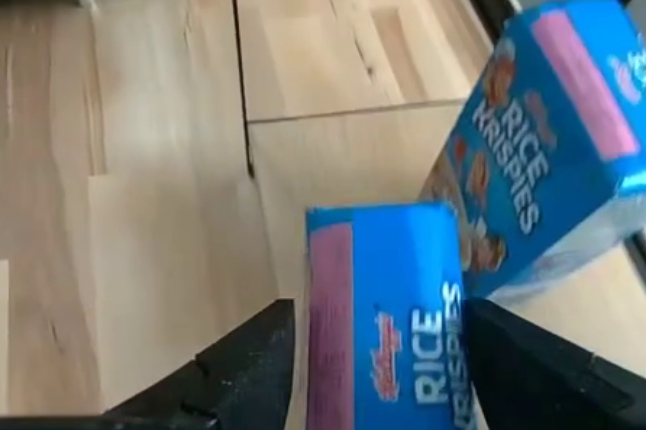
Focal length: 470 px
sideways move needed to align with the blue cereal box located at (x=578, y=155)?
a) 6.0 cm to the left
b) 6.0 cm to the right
b
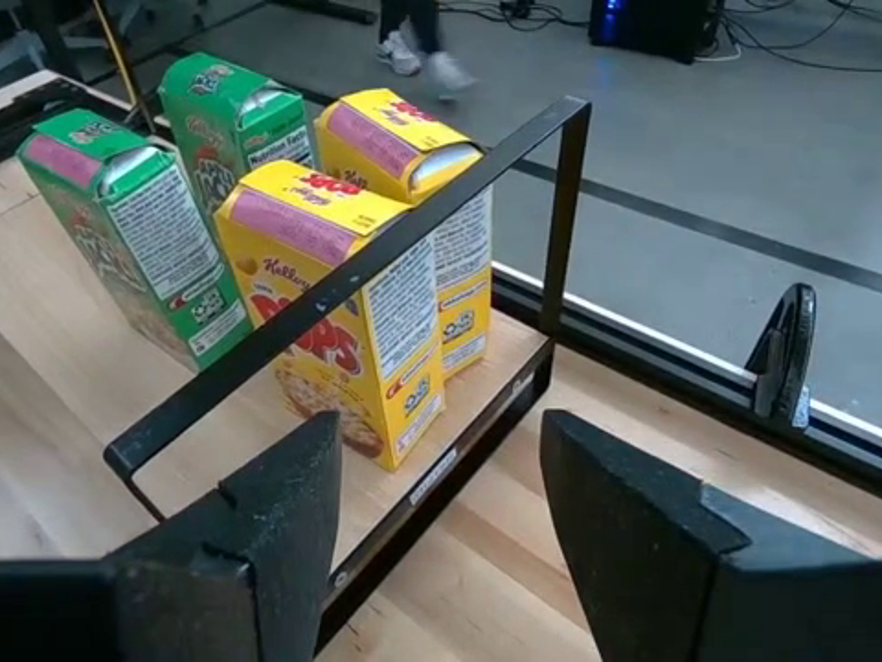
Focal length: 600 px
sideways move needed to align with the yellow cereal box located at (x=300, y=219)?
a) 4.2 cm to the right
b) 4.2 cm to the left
b
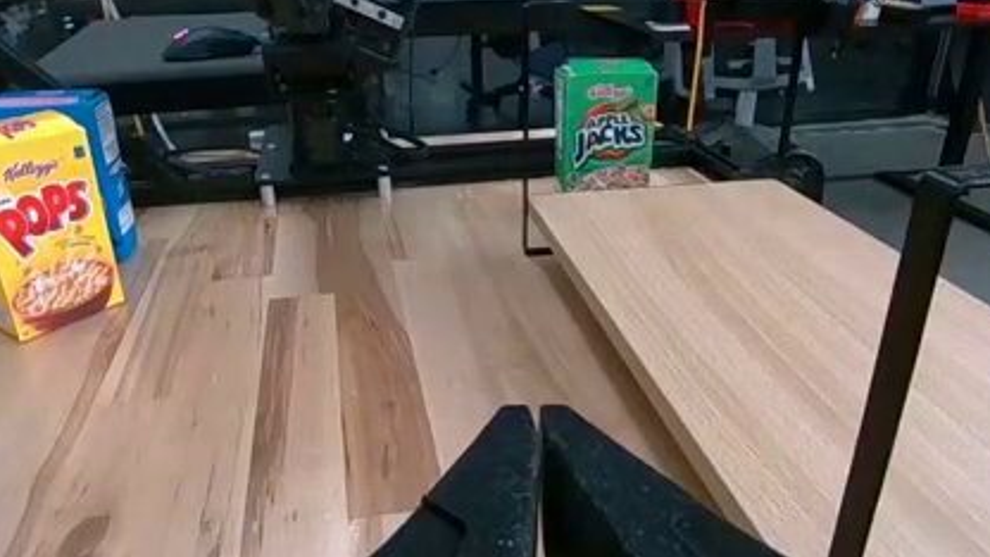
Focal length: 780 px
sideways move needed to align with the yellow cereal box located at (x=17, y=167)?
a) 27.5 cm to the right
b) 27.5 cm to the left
b
